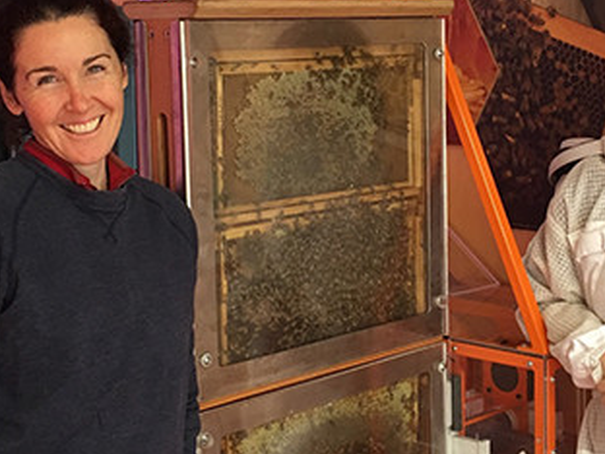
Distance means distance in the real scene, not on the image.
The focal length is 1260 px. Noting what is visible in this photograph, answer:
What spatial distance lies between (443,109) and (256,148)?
20.3 inches

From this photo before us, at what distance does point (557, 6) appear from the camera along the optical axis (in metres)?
3.23

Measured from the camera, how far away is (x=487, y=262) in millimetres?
2792

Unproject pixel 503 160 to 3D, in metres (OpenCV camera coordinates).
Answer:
(0.55, -0.18, 3.45)

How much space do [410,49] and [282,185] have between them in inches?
17.0

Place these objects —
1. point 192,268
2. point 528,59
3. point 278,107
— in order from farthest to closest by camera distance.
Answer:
point 528,59, point 278,107, point 192,268

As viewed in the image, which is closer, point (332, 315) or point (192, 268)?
point (192, 268)

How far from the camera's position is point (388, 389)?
267 centimetres

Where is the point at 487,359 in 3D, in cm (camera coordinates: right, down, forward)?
(40, 28, 269)

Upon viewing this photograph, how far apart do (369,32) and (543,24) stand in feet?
3.04

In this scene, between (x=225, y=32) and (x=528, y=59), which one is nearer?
(x=225, y=32)

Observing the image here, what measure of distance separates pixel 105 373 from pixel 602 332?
1075 mm

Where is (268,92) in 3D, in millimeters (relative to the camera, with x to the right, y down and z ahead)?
(-63, -251, 2348)

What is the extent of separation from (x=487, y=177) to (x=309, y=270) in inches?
17.1

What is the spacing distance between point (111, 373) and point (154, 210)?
0.93ft

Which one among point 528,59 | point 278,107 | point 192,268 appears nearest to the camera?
point 192,268

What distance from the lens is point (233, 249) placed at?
2.32m

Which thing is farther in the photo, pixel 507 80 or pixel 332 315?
pixel 507 80

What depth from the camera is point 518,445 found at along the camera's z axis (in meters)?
2.69

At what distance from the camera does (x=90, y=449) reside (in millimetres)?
1779

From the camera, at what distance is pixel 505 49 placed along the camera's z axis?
339cm

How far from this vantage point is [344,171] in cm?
254

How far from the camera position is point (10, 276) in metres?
1.71
